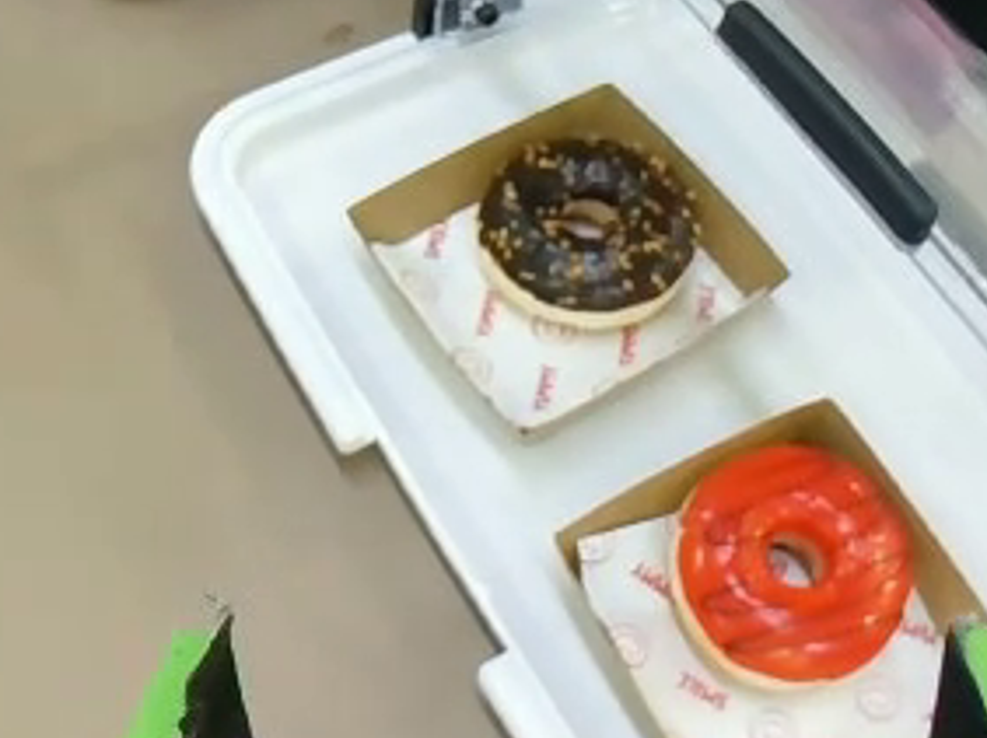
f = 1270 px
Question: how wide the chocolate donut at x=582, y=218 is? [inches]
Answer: 3.6 inches

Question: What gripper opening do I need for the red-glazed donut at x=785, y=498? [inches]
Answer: 3.5 inches

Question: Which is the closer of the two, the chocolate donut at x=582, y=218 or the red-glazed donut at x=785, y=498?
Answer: the red-glazed donut

